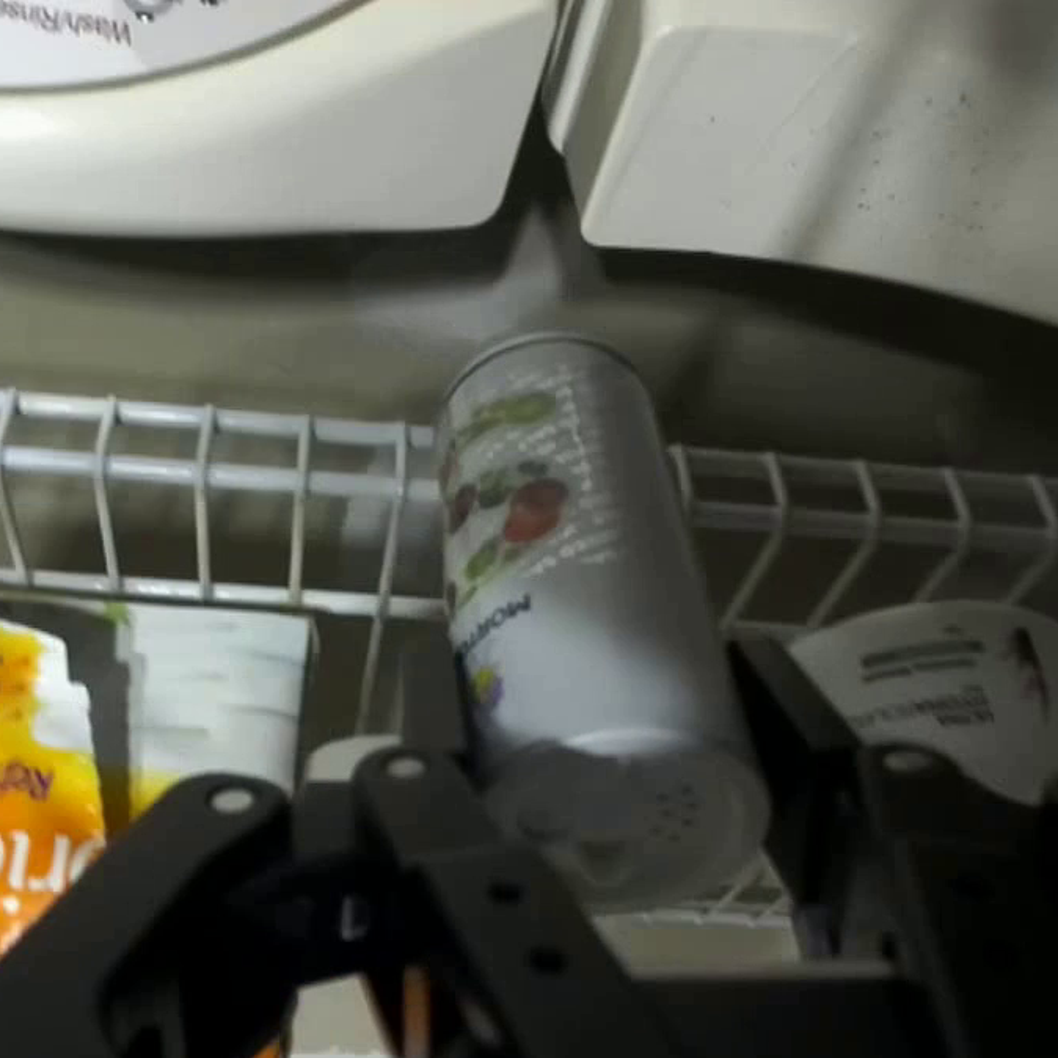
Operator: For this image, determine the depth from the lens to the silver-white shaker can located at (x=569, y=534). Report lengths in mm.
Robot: 166 millimetres.
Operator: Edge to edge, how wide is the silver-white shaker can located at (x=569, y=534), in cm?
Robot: 3.7 centimetres.
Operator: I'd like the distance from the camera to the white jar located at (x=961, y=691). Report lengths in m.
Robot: 0.296 metres.
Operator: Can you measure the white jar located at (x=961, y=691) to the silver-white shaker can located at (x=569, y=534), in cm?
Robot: 18.1 centimetres.
